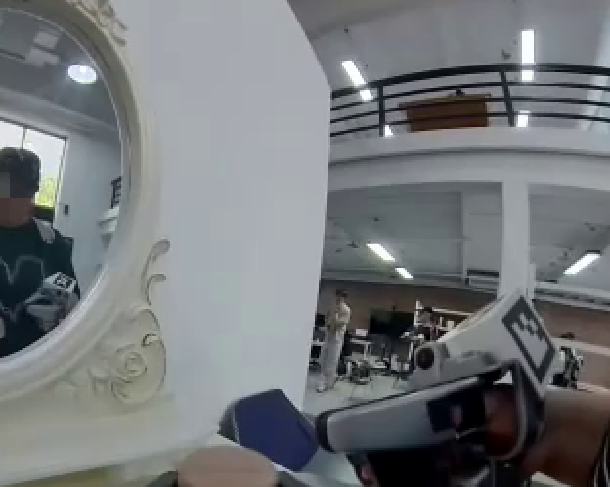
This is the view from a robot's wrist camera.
Question: Report the point-to-point distance between the surface at (272, 239) and the surface at (413, 202).
Answer: 134.4 inches.

Question: Find the distance between the surface at (413, 202) and the camera.
Answer: 153.8 inches.

Question: Tell me the distance from the camera to the surface at (472, 177).
Answer: 109.3 inches.

Question: Based on this photo, what's the distance between the surface at (462, 167) and the surface at (149, 173)?
Answer: 117.3 inches.

